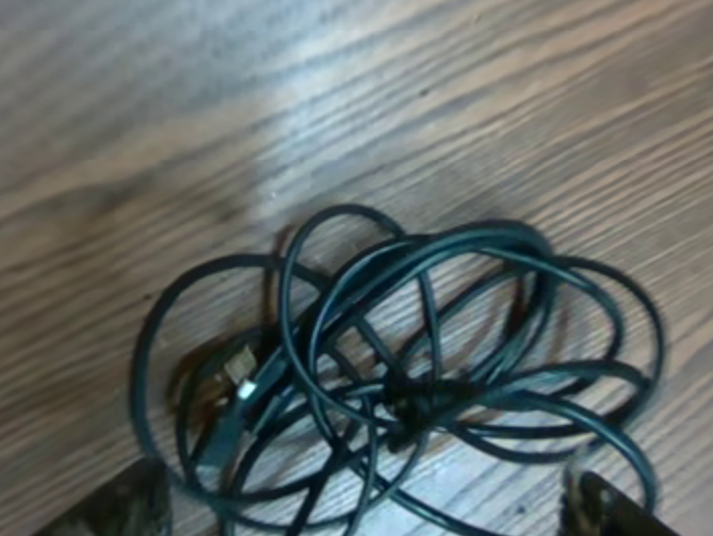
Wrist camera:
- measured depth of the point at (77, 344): 22 cm
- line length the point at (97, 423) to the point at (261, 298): 7 cm
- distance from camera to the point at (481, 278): 24 cm
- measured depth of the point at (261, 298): 23 cm
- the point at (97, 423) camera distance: 23 cm
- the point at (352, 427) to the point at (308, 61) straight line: 13 cm
